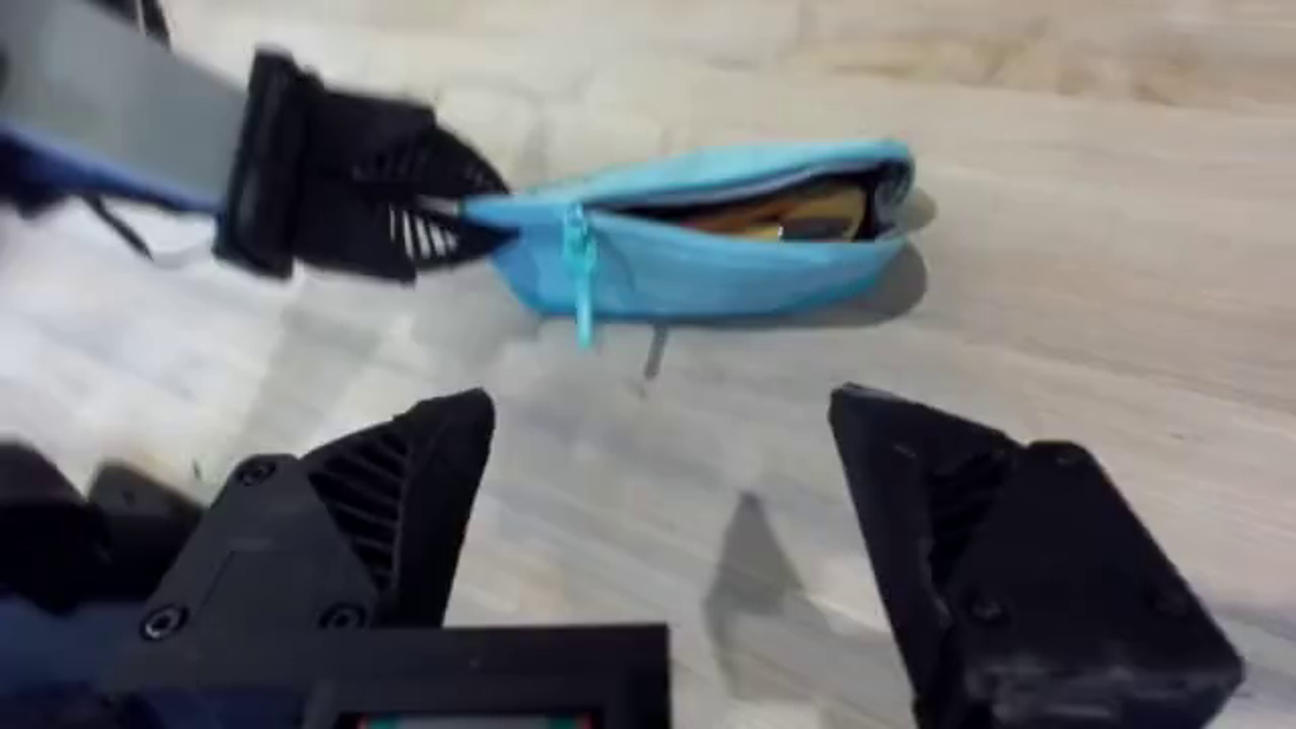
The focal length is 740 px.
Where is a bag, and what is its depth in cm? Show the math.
Pixel: (604, 260)
Opposite edges: (500, 270), (898, 208)
Apparent span = √((898 − 500)² + (270 − 208)²) = 403 px
Real span ≈ 21.1 cm
Depth = focal length × real span ÷ apparent span = 740 × 21.1 ÷ 403 = 38.7 cm
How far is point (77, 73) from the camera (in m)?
0.278
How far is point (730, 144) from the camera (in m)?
0.438
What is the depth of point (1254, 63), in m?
0.349
